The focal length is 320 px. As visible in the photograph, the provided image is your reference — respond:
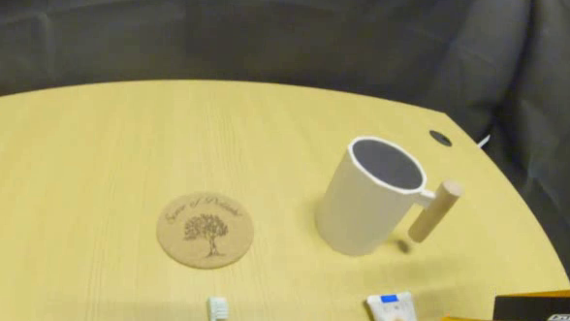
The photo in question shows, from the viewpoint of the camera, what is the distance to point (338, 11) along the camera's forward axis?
1.984 feet

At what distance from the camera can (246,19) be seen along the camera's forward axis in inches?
24.47

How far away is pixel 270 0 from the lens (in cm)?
60.1

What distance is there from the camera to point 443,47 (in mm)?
674

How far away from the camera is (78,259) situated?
8.06 inches

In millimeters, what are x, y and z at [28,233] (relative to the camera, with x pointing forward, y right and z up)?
(209, -236, -65)

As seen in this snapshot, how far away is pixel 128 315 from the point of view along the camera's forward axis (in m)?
0.180

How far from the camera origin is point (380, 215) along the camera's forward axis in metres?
0.258

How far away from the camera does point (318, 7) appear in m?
0.605

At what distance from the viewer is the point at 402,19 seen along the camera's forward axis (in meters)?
0.619
